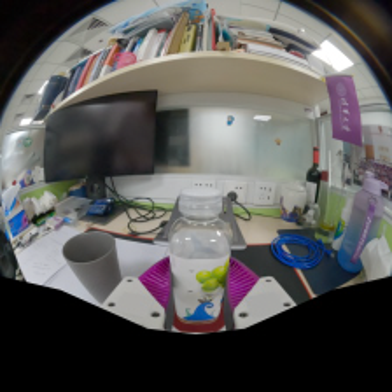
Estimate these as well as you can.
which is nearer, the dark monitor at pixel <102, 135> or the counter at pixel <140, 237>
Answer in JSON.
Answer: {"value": "counter"}
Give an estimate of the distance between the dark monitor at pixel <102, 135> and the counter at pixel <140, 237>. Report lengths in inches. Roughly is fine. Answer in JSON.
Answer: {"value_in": 15}
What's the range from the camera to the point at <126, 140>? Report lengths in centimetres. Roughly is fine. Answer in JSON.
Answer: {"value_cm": 48}
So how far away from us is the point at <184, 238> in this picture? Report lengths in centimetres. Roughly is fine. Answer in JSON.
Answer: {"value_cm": 11}
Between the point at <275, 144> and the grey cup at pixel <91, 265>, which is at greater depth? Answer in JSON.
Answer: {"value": "point at <275, 144>"}
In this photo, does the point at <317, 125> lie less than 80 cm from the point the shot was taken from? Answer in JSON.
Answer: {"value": true}
